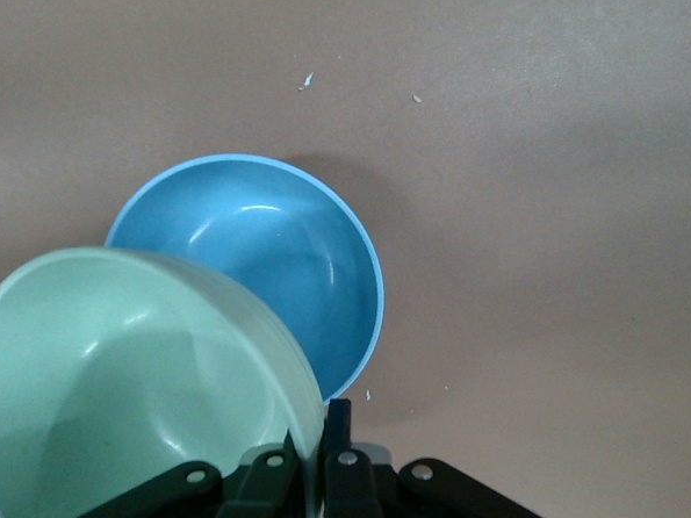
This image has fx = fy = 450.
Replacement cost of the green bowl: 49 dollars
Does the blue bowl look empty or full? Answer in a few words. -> It looks empty
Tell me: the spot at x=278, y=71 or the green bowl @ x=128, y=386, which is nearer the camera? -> The green bowl @ x=128, y=386
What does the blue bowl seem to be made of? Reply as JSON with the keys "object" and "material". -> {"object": "blue bowl", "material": "plastic"}
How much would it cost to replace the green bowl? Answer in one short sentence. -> Replacing the green bowl would cost 49 dollars.
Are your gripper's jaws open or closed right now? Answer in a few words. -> Closed, pinching a rim
